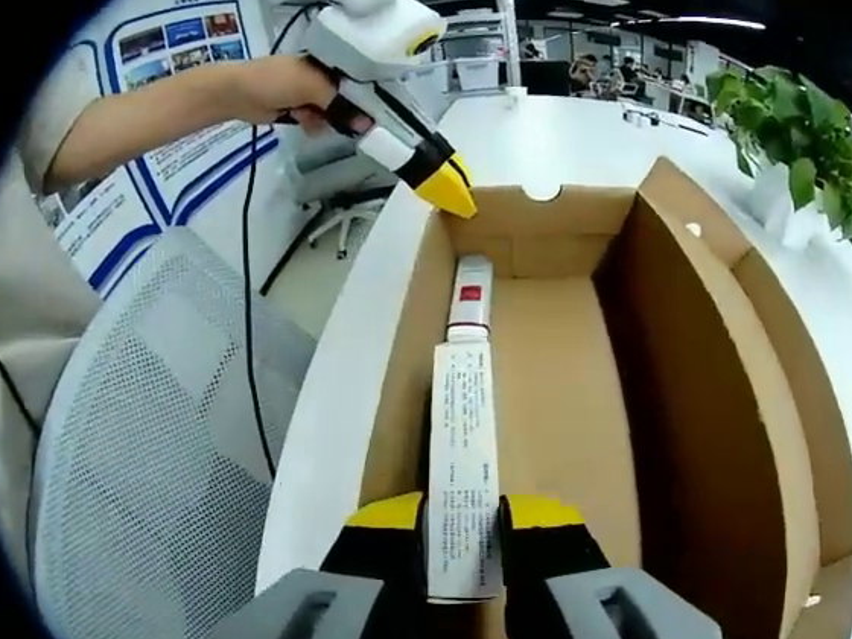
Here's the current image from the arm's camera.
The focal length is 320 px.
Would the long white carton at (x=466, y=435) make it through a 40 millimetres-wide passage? Yep.
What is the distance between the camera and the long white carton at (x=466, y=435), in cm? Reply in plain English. The long white carton at (x=466, y=435) lies at roughly 12.7 centimetres from the camera.
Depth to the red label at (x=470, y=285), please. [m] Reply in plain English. The red label at (x=470, y=285) has a depth from the camera of 0.231 metres.
